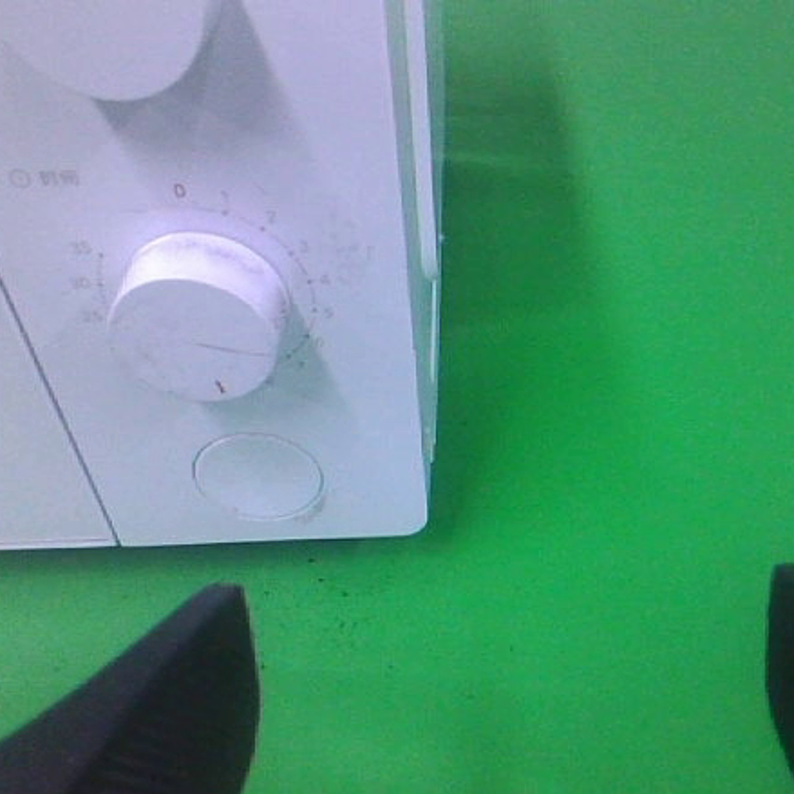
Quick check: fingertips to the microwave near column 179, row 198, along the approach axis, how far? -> 100 millimetres.
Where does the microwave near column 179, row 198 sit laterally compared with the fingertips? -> 66 millimetres to the left.
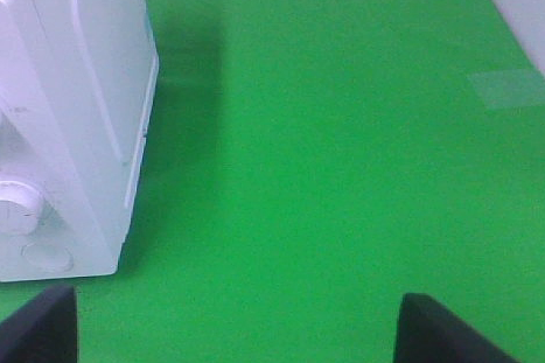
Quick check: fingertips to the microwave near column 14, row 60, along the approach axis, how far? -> 218 millimetres.
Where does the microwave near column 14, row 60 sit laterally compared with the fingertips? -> 118 millimetres to the left.
